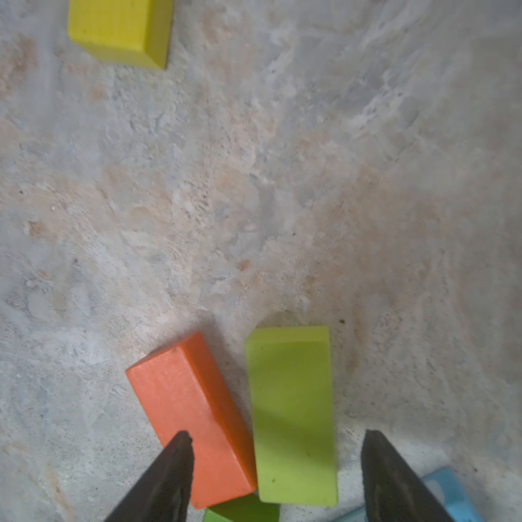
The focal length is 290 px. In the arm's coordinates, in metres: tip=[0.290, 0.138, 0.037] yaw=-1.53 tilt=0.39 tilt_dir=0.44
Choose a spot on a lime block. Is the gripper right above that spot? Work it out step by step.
Lime block: at (290, 416)
Where the gripper would land: (284, 420)
Offset right in the picture ~ 0.003 m
Offset up in the picture ~ 0.001 m
Picture right, in the arm's axes = (cos(yaw), sin(yaw)) = (cos(-1.53), sin(-1.53)) = (0.041, -0.999)
Picture up, in the arm's axes = (-sin(yaw), cos(yaw)) = (0.999, 0.041)
Move = offset right * picture right + offset up * picture up = 0.003 * (0.041, -0.999) + 0.001 * (0.999, 0.041) = (0.001, -0.003) m
Target = tip + move = (0.290, 0.138) + (0.001, -0.003) = (0.291, 0.135) m
Length of the move = sqrt(0.001**2 + (-0.003)**2) = 0.003 m
Lined up (within 0.02 m)? 0.003 < 0.02, so yes
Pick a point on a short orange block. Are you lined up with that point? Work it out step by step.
Short orange block: at (192, 420)
Where the gripper would land: (284, 420)
Offset right in the picture ~ -0.035 m
Offset up in the picture ~ -0.005 m
Picture right, in the arm's axes = (cos(yaw), sin(yaw)) = (cos(-1.53), sin(-1.53)) = (0.041, -0.999)
Picture up, in the arm's axes = (-sin(yaw), cos(yaw)) = (0.999, 0.041)
Move = offset right * picture right + offset up * picture up = -0.035 * (0.041, -0.999) + (-0.005) * (0.999, 0.041) = (-0.006, 0.035) m
Target = tip + move = (0.290, 0.138) + (-0.006, 0.035) = (0.284, 0.173) m
Length of the move = sqrt((-0.006)**2 + 0.035**2) = 0.036 m
Lined up (within 0.02 m)? 0.036 >= 0.02, so no
